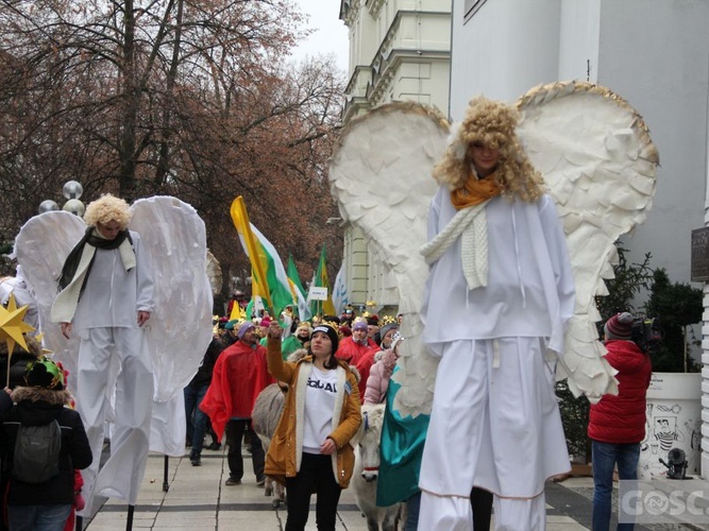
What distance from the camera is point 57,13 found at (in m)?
26.6

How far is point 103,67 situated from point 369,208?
22.2m

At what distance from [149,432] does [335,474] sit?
5.47 ft

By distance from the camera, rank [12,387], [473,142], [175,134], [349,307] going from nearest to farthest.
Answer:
[473,142]
[12,387]
[175,134]
[349,307]

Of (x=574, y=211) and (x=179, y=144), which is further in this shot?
(x=179, y=144)

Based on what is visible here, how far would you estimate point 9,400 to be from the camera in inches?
248

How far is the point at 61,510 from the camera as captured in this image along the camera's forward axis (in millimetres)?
6619

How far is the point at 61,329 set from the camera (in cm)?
869

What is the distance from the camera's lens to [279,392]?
10.6m

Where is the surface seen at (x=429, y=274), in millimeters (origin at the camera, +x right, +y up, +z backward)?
(363, -43, -5674)

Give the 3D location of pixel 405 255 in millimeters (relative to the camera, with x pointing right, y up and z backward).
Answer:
(256, 51, -5913)

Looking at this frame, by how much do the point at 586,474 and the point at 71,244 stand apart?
261 inches

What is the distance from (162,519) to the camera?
31.9 feet

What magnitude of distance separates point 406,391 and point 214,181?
2148 cm

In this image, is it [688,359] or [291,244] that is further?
[291,244]

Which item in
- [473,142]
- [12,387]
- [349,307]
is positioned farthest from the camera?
[349,307]

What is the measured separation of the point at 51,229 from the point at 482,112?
15.7ft

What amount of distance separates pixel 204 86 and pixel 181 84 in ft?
2.89

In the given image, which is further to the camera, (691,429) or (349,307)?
(349,307)

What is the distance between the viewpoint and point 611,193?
19.1ft

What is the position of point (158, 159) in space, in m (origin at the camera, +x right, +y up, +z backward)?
(-4.55, 2.46, -27.46)

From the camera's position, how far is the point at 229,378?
1312 centimetres

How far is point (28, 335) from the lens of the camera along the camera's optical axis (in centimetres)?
737
